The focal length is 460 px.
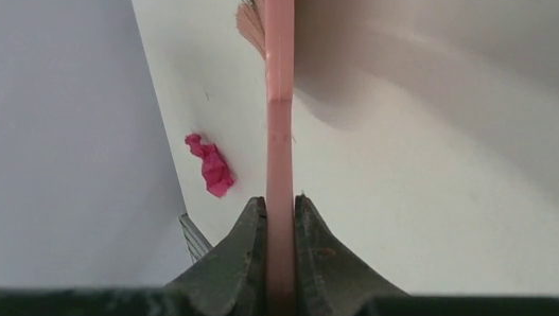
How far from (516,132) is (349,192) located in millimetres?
120

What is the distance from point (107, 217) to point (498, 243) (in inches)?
22.49

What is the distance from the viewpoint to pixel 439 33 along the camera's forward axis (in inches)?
6.71

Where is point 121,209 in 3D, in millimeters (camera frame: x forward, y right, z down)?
(656, -225, 73)

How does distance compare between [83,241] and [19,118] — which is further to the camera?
[83,241]

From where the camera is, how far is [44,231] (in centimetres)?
60.6

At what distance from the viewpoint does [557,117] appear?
0.145 metres

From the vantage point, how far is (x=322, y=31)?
229 mm

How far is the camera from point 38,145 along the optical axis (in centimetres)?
55.1

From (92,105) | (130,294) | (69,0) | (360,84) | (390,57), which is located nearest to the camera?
(130,294)

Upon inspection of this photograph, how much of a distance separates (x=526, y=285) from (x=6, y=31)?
0.520 meters

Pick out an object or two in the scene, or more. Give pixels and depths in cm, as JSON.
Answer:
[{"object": "pink hand brush", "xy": [279, 50], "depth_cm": 12.7}]

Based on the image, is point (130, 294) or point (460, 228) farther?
point (460, 228)

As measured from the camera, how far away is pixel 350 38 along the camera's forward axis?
214mm

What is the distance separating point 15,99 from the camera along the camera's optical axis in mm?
513

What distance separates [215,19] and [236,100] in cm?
6.2

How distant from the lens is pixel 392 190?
23.3 cm

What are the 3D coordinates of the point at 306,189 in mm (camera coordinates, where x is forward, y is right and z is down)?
(314, 18, 21)
